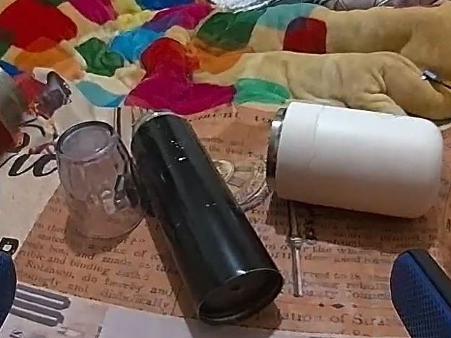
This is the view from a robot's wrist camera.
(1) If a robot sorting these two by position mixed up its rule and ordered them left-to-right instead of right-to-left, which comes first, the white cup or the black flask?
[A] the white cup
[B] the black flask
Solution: [B]
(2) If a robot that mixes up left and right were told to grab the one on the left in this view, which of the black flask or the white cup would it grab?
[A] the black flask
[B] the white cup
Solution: [B]
